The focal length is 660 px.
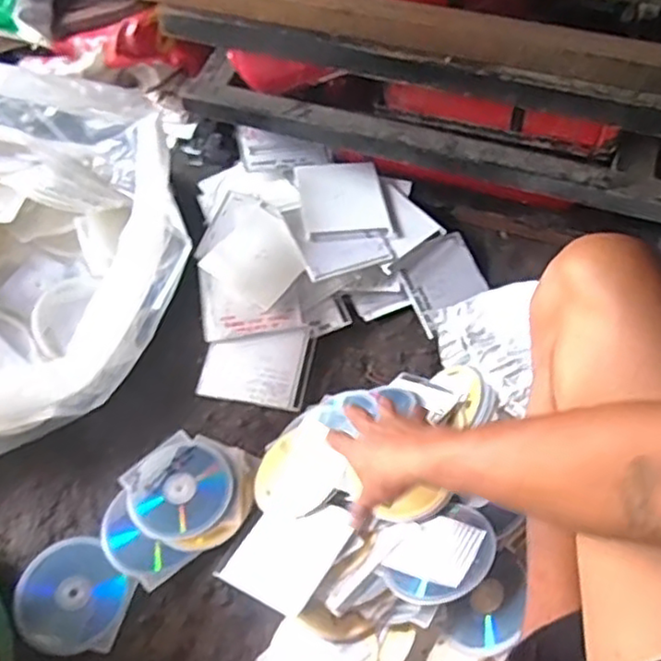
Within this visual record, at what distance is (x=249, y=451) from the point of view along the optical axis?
829 millimetres

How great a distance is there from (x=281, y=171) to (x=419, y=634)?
66.2 cm

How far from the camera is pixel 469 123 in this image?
2.888ft

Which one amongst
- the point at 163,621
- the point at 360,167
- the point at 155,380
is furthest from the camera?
the point at 360,167

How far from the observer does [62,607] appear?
729 millimetres

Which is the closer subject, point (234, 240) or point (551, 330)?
point (551, 330)

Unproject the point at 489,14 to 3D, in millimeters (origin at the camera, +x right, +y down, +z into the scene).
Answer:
(172, -341, 703)

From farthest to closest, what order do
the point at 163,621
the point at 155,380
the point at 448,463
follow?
the point at 155,380 → the point at 163,621 → the point at 448,463

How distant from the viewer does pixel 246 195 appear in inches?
38.95

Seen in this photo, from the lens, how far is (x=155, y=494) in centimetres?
78.9

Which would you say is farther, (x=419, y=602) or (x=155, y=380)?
(x=155, y=380)

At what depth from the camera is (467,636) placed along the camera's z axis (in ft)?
2.17

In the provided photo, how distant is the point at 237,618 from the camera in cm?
73.2

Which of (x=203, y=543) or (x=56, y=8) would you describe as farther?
(x=56, y=8)

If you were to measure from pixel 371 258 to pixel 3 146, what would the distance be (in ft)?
1.70

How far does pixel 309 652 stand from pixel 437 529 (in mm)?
184

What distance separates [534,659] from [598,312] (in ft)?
0.98

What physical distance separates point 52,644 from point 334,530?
312 mm

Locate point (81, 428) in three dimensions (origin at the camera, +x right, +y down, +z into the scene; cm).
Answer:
(-31.3, 12.3, 85.2)

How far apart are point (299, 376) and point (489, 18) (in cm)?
48.3

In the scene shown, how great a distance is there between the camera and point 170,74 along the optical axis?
3.222ft

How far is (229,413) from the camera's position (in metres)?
0.86

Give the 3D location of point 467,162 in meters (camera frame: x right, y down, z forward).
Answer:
(0.175, -0.214, 0.836)
